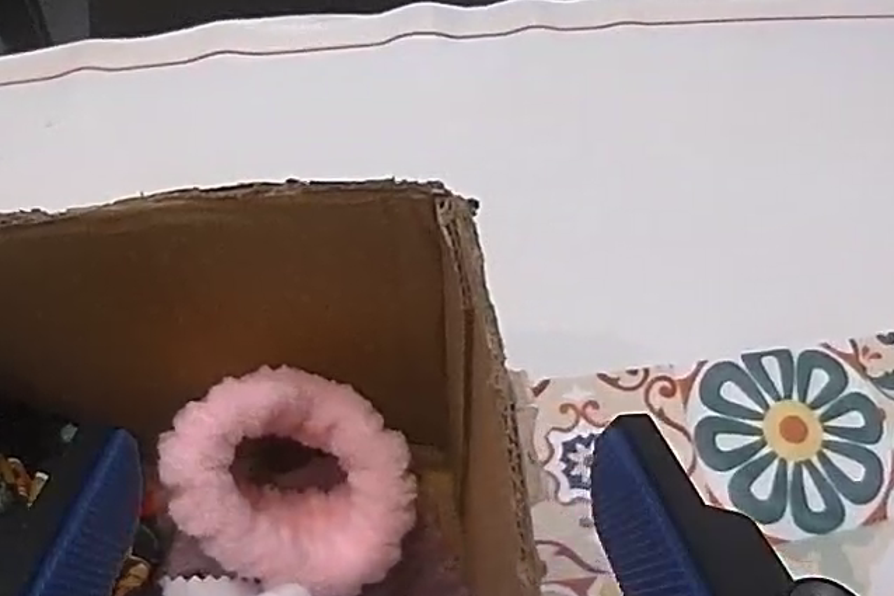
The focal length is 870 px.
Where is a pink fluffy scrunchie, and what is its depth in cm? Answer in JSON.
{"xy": [331, 544], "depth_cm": 26.7}
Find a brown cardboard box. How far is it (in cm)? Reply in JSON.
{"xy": [112, 310], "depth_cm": 27.0}
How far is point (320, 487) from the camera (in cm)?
30.8
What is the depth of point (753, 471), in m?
0.32
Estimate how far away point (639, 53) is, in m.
0.53
